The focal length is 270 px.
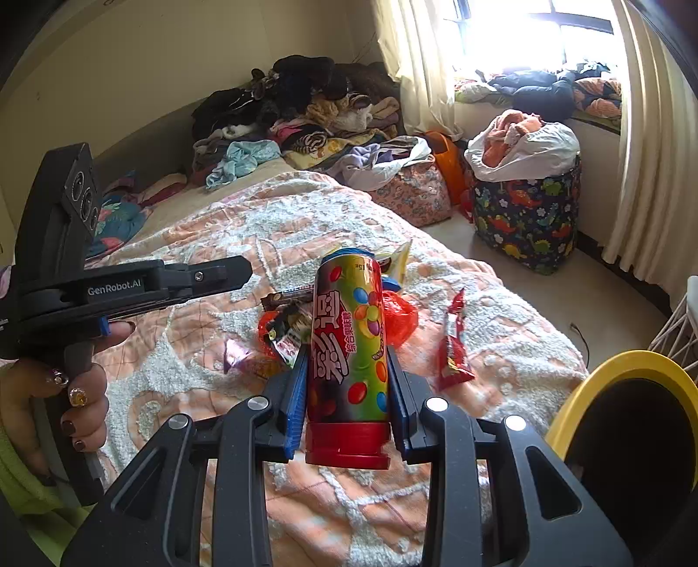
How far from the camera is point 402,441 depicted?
0.228 ft

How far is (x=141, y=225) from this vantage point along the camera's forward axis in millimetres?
1012

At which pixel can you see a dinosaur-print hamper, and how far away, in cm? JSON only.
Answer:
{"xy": [528, 218], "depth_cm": 82.8}

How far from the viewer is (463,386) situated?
0.183 metres

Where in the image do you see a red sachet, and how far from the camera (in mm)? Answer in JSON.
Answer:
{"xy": [454, 345], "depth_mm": 201}

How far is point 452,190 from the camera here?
1.400 metres

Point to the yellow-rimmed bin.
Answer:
(628, 432)

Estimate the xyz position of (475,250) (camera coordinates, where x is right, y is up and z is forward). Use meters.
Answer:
(0.602, 0.173, 1.144)

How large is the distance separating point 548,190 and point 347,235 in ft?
2.735

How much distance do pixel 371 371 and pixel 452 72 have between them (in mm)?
1758

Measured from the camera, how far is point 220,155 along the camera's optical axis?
1.244 m

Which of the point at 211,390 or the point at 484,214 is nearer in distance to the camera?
the point at 211,390

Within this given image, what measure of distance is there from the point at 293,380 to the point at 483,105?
169.9 centimetres

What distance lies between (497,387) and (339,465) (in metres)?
0.171

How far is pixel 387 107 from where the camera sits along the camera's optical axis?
144.5cm

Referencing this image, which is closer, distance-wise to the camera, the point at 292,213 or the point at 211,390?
the point at 211,390

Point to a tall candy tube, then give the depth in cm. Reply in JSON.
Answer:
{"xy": [349, 349], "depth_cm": 9.8}

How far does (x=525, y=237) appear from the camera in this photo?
885mm

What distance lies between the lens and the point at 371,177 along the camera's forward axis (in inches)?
47.58

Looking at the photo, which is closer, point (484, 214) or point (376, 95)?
point (484, 214)

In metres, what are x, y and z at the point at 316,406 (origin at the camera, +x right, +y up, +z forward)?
(-0.011, -0.044, 0.092)
